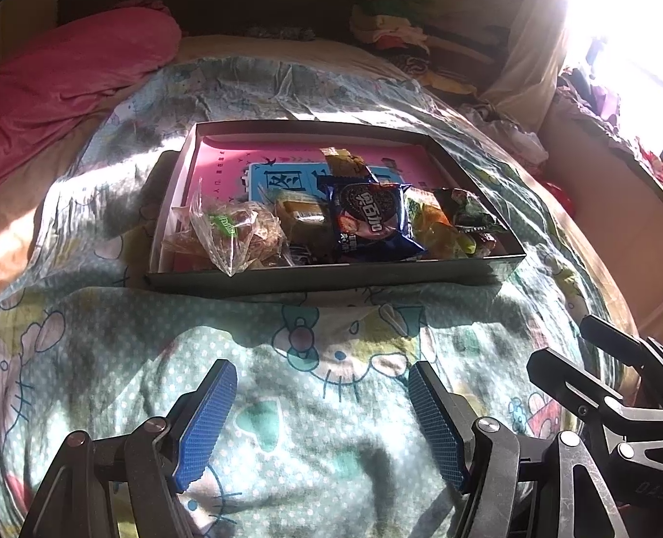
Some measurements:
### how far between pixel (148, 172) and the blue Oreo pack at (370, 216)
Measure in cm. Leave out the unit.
23.0

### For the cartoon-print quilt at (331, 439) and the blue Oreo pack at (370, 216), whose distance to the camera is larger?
blue Oreo pack

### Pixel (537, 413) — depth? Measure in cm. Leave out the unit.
17.9

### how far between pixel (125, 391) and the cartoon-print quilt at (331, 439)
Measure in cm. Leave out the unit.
11.9

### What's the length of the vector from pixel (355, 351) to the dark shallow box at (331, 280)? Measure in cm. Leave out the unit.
4.8

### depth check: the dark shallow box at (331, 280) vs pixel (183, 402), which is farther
dark shallow box at (331, 280)

